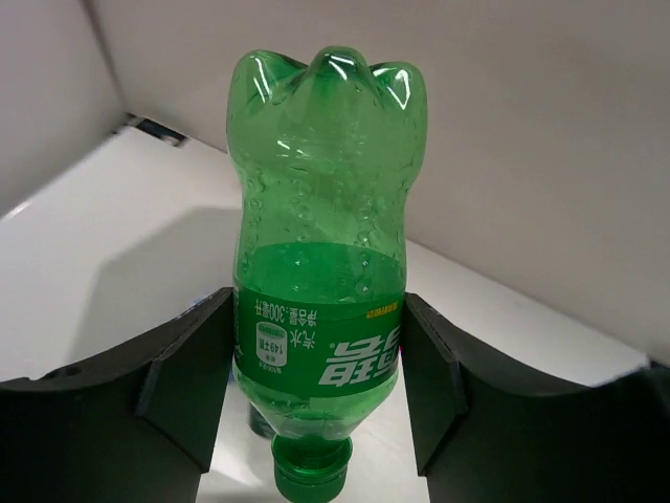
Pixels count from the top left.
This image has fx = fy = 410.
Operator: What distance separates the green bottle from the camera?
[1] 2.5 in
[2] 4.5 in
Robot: [2]
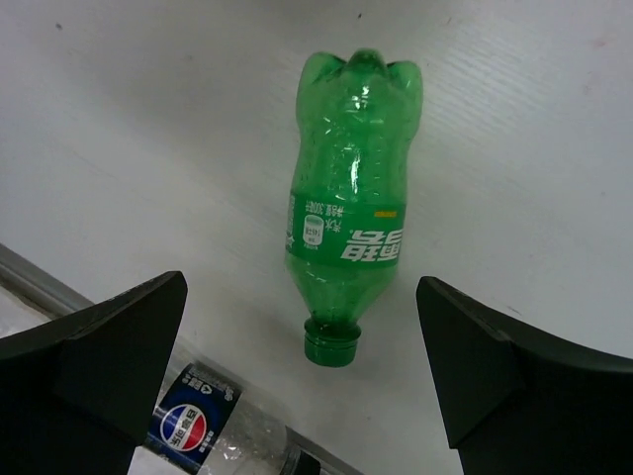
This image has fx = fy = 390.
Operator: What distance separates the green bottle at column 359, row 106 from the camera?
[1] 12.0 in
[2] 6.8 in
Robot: [2]
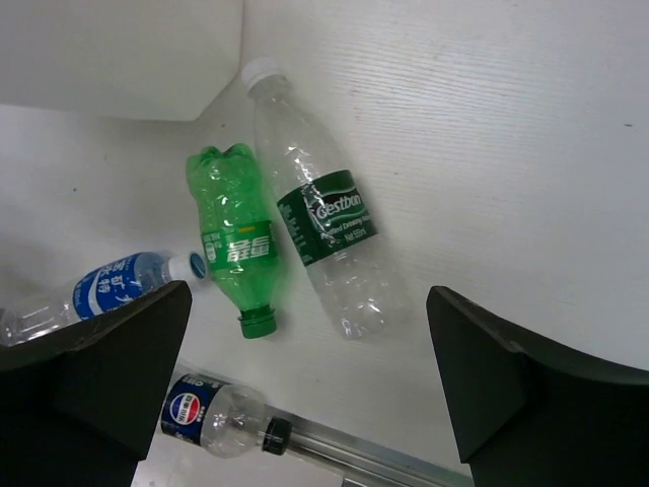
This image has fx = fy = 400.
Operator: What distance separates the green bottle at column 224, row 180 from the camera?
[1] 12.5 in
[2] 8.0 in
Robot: [1]
